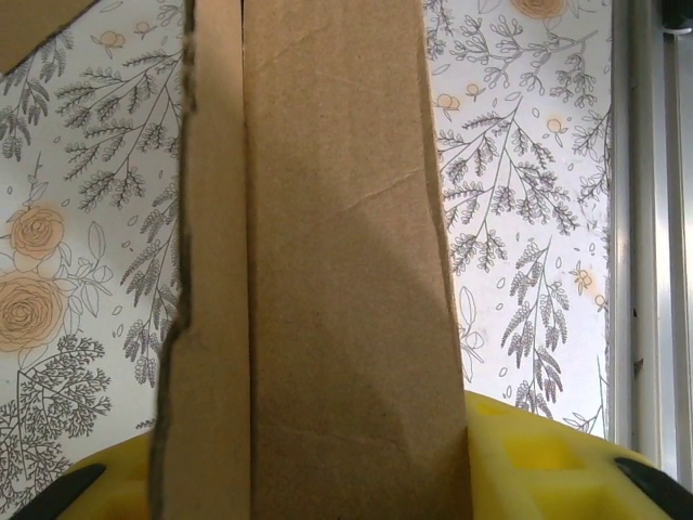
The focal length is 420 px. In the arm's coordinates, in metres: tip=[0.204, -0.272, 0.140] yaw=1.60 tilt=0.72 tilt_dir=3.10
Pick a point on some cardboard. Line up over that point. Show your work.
Cardboard: pixel (336, 272)
Going straight down, the gripper lands at: (358, 415)
Offset right in the picture ≈ -0.005 m
Offset up in the picture ≈ 0.026 m
Picture right, in the arm's axes = (cos(yaw), sin(yaw)) = (cos(1.60), sin(1.60)) = (-0.029, 1.000)
Picture up, in the arm's axes = (-sin(yaw), cos(yaw)) = (-1.000, -0.029)
Move = offset right × picture right + offset up × picture up = -0.005 × (-0.029, 1.000) + 0.026 × (-1.000, -0.029) = (-0.026, -0.006) m
New position = tip + move = (0.204, -0.272) + (-0.026, -0.006) = (0.178, -0.278) m
Length of the move = √((-0.026)² + (-0.006)²) = 0.027 m
Lined up to begin with (within 0.02 m)? 0.027 ≥ 0.02, so no
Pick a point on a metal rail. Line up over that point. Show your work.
Metal rail: pixel (650, 217)
Going straight down, the gripper lands at: (358, 415)
Offset right in the picture ≈ 0.186 m
Offset up in the picture ≈ 0.097 m
Picture right, in the arm's axes = (cos(yaw), sin(yaw)) = (cos(1.60), sin(1.60)) = (-0.029, 1.000)
Picture up, in the arm's axes = (-sin(yaw), cos(yaw)) = (-1.000, -0.029)
Move = offset right × picture right + offset up × picture up = 0.186 × (-0.029, 1.000) + 0.097 × (-1.000, -0.029) = (-0.102, 0.183) m
New position = tip + move = (0.204, -0.272) + (-0.102, 0.183) = (0.102, -0.089) m
Length of the move = √((-0.102)² + 0.183²) = 0.210 m
Lined up to begin with (within 0.02 m)? 0.210 ≥ 0.02, so no
